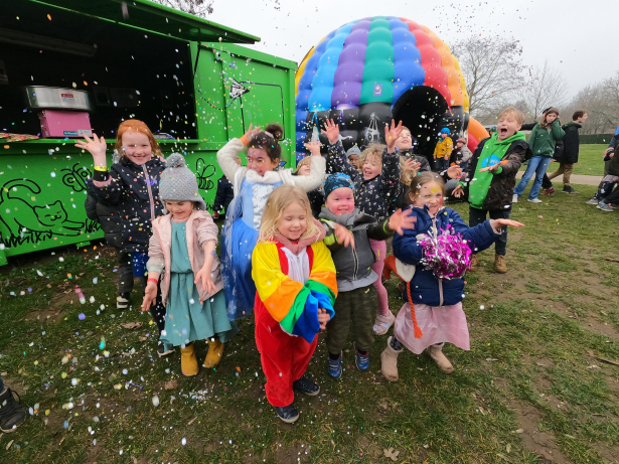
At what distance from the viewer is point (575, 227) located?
19.9ft

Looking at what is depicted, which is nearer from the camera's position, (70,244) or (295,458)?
(295,458)

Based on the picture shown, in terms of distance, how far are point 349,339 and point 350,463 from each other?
122 cm

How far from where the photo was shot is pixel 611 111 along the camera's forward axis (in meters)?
36.1

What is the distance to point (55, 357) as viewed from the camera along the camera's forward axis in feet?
9.04

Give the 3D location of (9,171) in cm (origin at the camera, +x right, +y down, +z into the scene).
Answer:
(-449, -90, 423)

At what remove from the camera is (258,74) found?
7078mm

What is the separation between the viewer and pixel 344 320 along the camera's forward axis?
234cm

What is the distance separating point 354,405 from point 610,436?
1.73 metres

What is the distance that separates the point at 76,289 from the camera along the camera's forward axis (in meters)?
3.93

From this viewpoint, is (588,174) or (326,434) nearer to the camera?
(326,434)

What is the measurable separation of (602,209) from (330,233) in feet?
29.4

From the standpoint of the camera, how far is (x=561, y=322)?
311 cm

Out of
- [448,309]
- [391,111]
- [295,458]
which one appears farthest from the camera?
[391,111]

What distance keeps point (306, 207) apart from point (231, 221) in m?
0.97

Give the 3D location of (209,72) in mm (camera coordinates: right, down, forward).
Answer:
(-2173, -3468, 6160)

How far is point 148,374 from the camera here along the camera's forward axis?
2535 millimetres

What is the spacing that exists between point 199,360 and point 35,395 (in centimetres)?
128

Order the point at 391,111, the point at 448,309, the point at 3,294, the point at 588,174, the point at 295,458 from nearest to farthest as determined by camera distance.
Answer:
the point at 295,458, the point at 448,309, the point at 3,294, the point at 391,111, the point at 588,174

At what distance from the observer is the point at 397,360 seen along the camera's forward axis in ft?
8.49

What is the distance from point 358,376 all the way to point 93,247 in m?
5.39

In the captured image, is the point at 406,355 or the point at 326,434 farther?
the point at 406,355

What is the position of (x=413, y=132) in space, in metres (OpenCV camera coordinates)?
(3.93, -3.78, 10.70)
